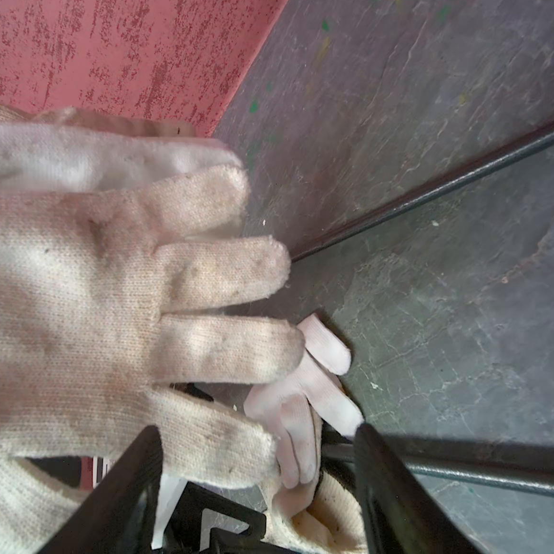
Must the end effector translate rightward to align with the dirty cream glove @ (5, 328)?
[A] Yes
[B] No
=> B
Would the jaws have to travel up or down in the wrist-cam image to be aimed directly at the dirty cream glove @ (5, 328)?
[A] up
[B] down
=> A
How much more forward travel do the fingers need to be level with the dirty cream glove @ (5, 328)?
[A] 1.5 cm
[B] 3.2 cm
=> B
